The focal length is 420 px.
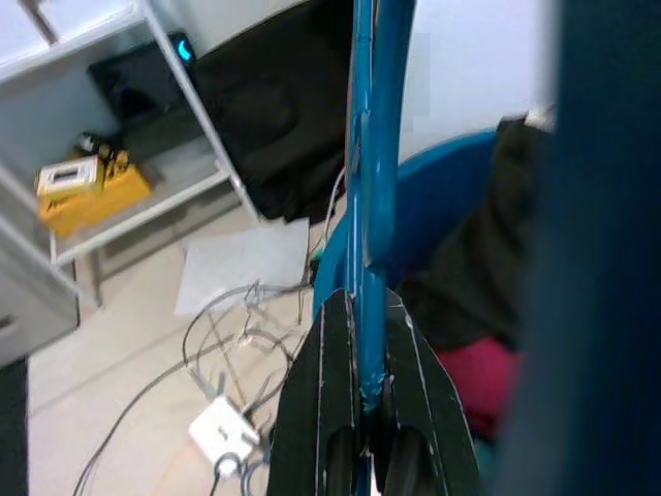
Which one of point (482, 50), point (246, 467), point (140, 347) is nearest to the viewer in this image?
point (482, 50)

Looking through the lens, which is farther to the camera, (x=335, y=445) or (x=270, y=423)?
(x=270, y=423)

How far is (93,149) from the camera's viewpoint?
1.034 meters

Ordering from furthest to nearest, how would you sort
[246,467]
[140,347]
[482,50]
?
[140,347] > [246,467] > [482,50]

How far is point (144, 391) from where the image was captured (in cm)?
97.9

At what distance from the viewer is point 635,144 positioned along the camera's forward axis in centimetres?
6.0

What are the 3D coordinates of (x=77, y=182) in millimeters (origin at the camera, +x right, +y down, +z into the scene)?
(-604, -164, 981)

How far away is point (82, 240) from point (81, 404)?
0.397 meters

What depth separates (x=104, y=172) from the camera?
1034mm

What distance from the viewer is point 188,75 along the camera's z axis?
3.268 ft

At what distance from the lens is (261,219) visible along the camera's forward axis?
1.208 metres

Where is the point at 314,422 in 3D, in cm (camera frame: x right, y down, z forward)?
(-0.3, 2.7, 6.6)

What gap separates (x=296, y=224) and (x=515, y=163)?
895 millimetres

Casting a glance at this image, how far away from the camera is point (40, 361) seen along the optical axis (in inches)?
42.83

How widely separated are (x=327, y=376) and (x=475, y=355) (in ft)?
0.794

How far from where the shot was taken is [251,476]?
2.709ft

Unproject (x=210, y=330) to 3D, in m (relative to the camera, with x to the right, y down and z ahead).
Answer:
(-0.306, 0.192, 1.032)

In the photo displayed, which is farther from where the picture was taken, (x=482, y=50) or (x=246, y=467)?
(x=246, y=467)

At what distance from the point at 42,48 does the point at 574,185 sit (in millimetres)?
1027

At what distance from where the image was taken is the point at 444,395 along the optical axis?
0.071 metres

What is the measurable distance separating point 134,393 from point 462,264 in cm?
92.7

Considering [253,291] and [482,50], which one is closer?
[482,50]

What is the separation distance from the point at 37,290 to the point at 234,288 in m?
0.465
